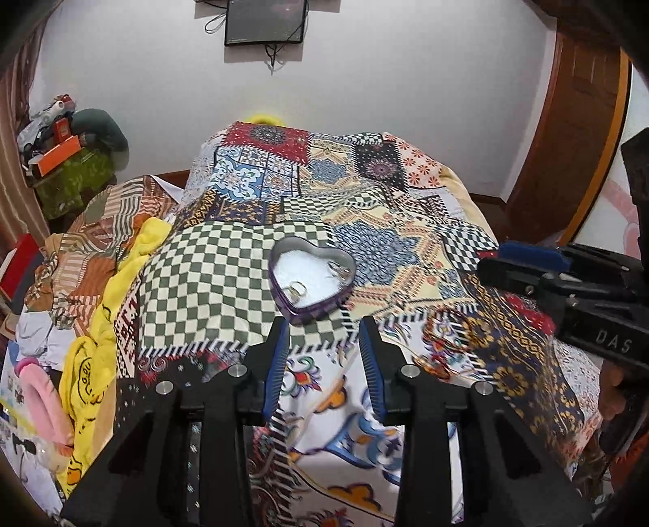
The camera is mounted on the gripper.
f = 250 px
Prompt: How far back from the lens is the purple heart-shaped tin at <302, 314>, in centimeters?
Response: ~25.2 cm.

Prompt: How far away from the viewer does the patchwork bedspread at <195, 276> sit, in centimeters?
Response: ~26.1 cm.

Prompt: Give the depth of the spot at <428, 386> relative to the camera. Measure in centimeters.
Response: ~6.8 cm.

